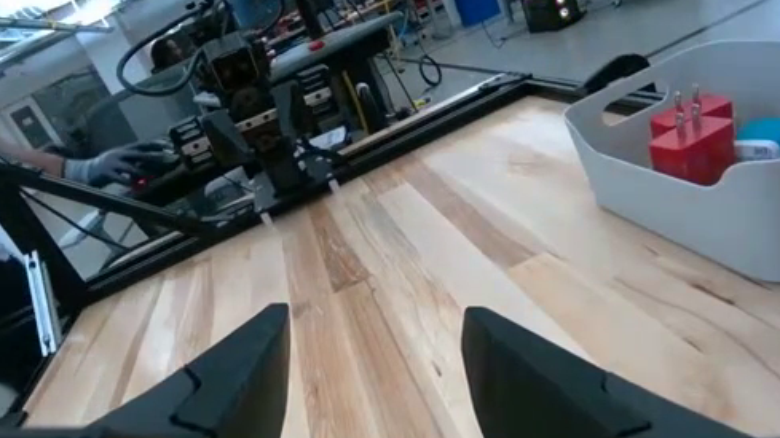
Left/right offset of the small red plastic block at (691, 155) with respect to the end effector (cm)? right: 22.9 cm
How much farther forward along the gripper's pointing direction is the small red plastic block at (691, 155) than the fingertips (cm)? about 24.4 cm
